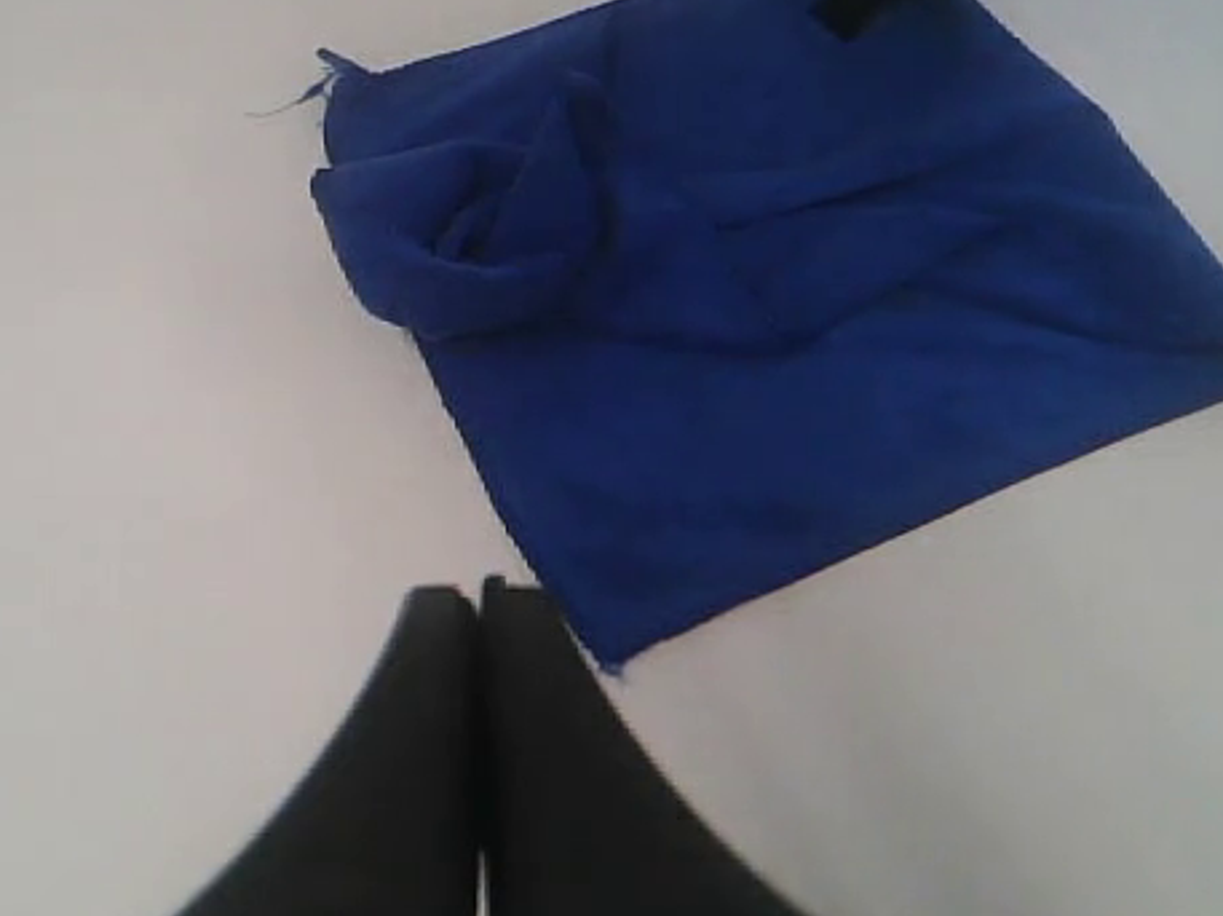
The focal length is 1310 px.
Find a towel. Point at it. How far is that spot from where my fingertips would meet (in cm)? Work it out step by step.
Where the fingertips would meet: pixel (476, 683), depth ~ 12.0 cm
Towel: pixel (812, 312), depth ~ 49.0 cm
Ahead = object depth - fingertip depth = 49.0 - 12.0 = 37.0 cm
Right of the fingertips ~ 13.0 cm
Down from the fingertips ~ -3.9 cm
Distance = sqrt(ahead**2 + right**2 + down**2) = sqrt(37.0**2 + 13.0**2 + (-3.9)**2) = 39.4 cm
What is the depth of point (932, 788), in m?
0.39
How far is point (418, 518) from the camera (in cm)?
45.4
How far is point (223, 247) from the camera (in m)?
0.54
